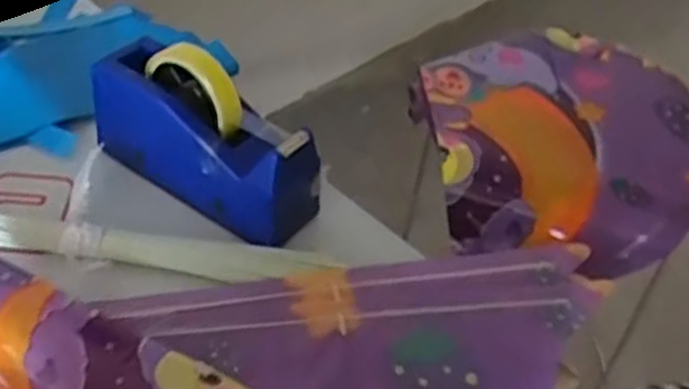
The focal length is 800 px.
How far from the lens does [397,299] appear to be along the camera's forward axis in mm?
620

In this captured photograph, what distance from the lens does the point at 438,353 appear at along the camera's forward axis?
59.9cm

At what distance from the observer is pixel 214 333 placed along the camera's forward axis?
589 millimetres

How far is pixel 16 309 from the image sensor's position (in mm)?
550

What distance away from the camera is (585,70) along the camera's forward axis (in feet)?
3.245

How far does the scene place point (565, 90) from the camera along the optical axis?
0.952 meters

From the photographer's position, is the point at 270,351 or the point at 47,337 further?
the point at 270,351

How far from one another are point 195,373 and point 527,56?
2.082 feet

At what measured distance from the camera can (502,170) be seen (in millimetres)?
815

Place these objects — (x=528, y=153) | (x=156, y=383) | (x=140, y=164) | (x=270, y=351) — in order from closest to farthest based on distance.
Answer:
1. (x=156, y=383)
2. (x=270, y=351)
3. (x=140, y=164)
4. (x=528, y=153)

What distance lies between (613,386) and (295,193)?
2.646 ft

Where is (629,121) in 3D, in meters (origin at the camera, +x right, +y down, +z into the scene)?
(0.323, -0.083, 0.912)

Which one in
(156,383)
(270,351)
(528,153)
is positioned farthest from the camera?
(528,153)

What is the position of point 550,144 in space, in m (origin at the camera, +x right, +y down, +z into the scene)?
(0.216, -0.053, 0.840)

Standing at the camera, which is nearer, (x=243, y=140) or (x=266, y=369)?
(x=266, y=369)

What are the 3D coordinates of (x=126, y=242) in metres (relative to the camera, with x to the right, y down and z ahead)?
(-0.172, 0.038, 0.629)

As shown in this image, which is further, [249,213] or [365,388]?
[249,213]

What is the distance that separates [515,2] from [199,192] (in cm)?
161.1

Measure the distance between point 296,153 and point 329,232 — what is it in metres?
0.109

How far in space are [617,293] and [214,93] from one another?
0.802m

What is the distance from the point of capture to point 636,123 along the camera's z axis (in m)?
0.911

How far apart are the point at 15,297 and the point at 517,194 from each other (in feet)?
1.575

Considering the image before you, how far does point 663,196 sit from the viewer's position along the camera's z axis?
81.9 cm
